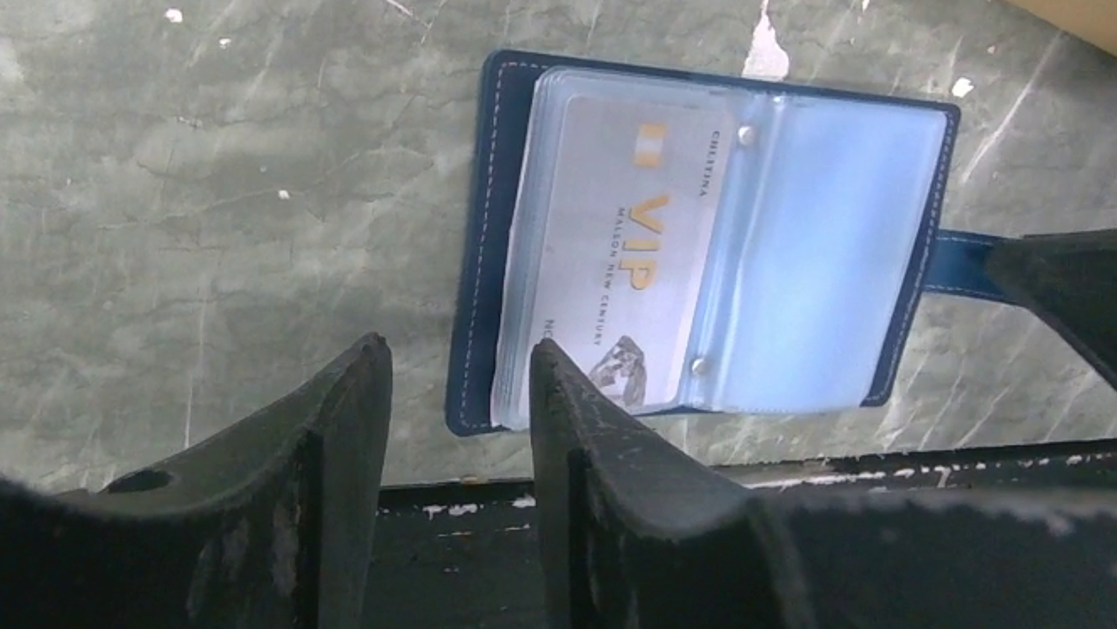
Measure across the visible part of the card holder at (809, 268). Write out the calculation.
Physical size ≈ 10.0 cm
Edges: (717, 411), (755, 81)
Size in pixels = √((755 − 717)² + (411 − 81)²) = 332 px
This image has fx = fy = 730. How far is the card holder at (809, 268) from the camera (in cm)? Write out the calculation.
Distance = focal length × physical size ÷ size in pixels = 730 × 10.0 ÷ 332 = 22.0 cm
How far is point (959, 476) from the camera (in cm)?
29.2
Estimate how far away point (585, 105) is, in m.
0.18
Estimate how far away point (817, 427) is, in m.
0.26
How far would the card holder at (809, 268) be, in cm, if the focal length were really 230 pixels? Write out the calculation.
Distance = focal length × physical size ÷ size in pixels = 230 × 10.0 ÷ 332 = 6.9 cm
